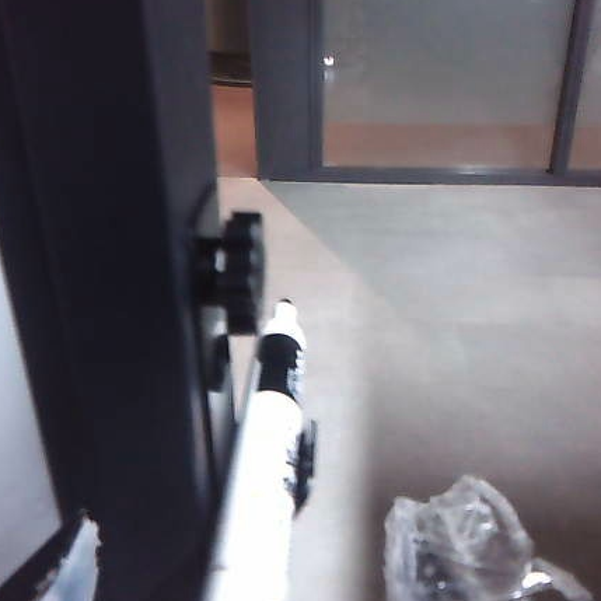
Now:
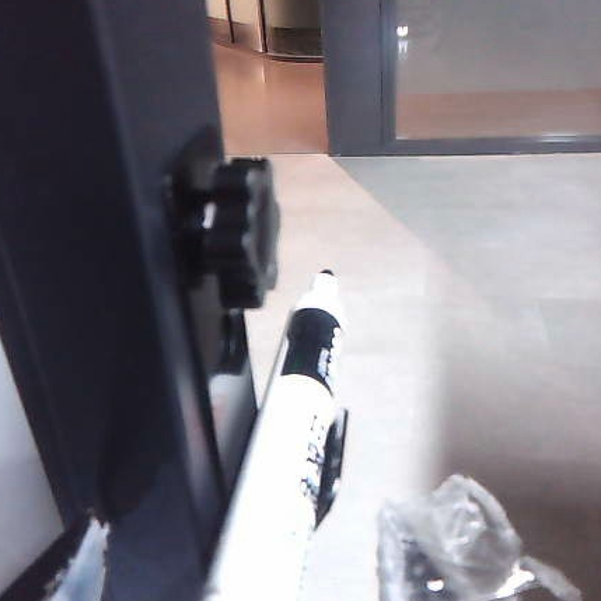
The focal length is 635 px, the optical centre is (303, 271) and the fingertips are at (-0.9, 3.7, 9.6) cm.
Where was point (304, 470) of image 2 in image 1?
[285, 470]
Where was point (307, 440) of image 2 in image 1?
[285, 446]
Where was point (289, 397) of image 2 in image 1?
[265, 410]
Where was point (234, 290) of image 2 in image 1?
[236, 320]
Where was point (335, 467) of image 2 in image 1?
[307, 469]
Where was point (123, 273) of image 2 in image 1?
[156, 305]
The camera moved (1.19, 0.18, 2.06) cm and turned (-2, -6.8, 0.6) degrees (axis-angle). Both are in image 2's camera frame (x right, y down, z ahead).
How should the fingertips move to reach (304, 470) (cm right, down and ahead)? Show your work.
In image 1: (285, 470)
Lens distortion: small
Without the rotation = (285, 470) rotated by (2, 6.8, -0.6) degrees = (362, 446)
Parallax in x = 362 − 304 = 58 px
Pixels from centre = 362 − 303 = 59 px
Depth = (focal length × move right − pixels from centre × move ahead) / parallax = (635 × 1.19 − 59 × 2.06) / 58 = (755.65 − 121.54) / 58 = 634.11 / 58 = 10.9 cm
Right of the camera = (x − centre x) × depth / focal length = (304 − 303) × 10.9 / 635 = 0.0 cm
Down from the camera = (y − centre y) × depth / focal length = (470 − 271) × 10.9 / 635 = 3.4 cm
From the fingertips = (right, down, depth) − fingertips = (0.0, 3.4, 10.9) − (-0.9, 3.7, 9.6) = (0.9, -0.3, 1.3) cm
Between the fingers? maybe
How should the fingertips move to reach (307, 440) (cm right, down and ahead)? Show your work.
In image 1: (285, 446)
Lens distortion: small
Without the rotation = (285, 446) rotated by (2, 6.8, -0.6) degrees = (362, 423)
Parallax in x = 362 − 307 = 55 px
Pixels from centre = 362 − 303 = 59 px
Depth = (focal length × move right − pixels from centre × move ahead) / parallax = (635 × 1.19 − 59 × 2.06) / 55 = (755.65 − 121.54) / 55 = 634.11 / 55 = 11.5 cm
Right of the camera = (x − centre x) × depth / focal length = (307 − 303) × 11.5 / 635 = 0.1 cm
Down from the camera = (y − centre y) × depth / focal length = (440 − 271) × 11.5 / 635 = 3.1 cm
From the fingertips = (right, down, depth) − fingertips = (0.1, 3.1, 11.5) − (-0.9, 3.7, 9.6) = (1.0, -0.6, 1.9) cm
Between the fingers? no
